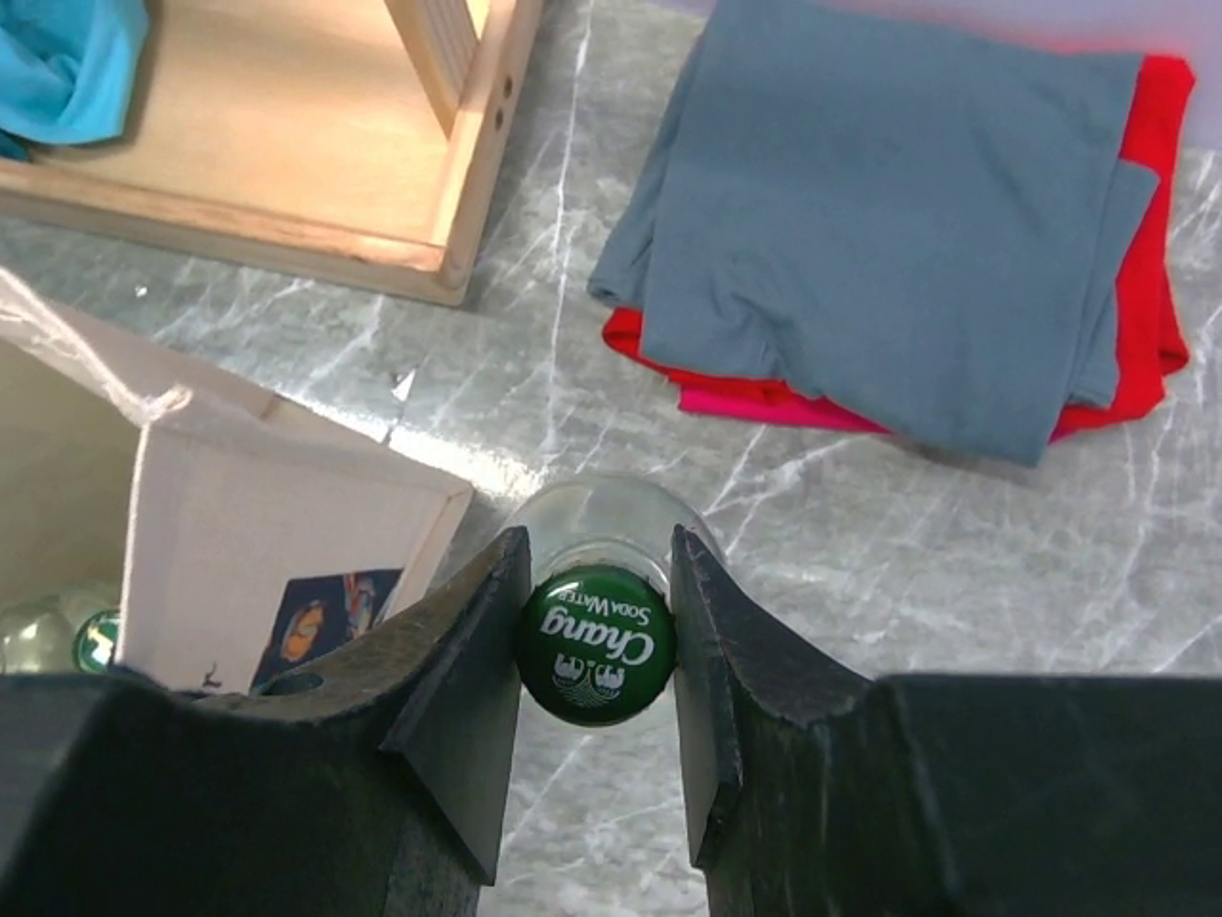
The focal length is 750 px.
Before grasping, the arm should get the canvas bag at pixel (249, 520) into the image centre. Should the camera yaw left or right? Left.
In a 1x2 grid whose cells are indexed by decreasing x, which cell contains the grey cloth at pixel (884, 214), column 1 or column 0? Column 0.
